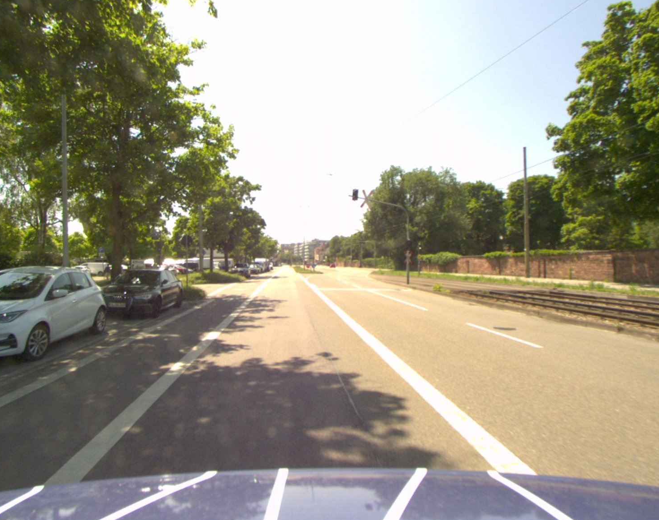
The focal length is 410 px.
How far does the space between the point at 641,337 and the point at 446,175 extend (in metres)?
62.4

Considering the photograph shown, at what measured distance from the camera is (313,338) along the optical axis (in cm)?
914

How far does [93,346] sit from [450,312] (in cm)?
1143

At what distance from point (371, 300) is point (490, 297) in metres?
6.74

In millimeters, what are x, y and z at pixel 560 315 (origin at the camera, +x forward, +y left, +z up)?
(14391, -7420, -1854)

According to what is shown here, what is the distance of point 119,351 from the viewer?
7.78 meters

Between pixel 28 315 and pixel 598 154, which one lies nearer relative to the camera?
pixel 28 315

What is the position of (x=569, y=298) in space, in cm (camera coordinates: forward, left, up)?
(2107, -1130, -190)

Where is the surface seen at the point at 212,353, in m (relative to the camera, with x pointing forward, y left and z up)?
(7.57, 2.28, -1.79)

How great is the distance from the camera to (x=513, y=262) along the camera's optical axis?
39.1 meters

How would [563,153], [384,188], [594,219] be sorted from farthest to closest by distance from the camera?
[594,219] → [384,188] → [563,153]

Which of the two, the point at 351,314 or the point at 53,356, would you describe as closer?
the point at 53,356

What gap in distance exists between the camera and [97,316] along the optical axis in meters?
8.70

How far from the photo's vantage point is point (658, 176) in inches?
778

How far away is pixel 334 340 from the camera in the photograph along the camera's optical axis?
356 inches

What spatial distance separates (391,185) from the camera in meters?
73.9

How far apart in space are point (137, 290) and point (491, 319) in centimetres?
1109

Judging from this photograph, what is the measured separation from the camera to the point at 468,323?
1240 centimetres

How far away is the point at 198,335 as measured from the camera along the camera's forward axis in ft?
31.3

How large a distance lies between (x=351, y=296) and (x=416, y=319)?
815 cm

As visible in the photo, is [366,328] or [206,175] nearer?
[366,328]

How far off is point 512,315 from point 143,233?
3348 cm

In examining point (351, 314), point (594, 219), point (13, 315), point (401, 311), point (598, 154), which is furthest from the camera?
point (594, 219)
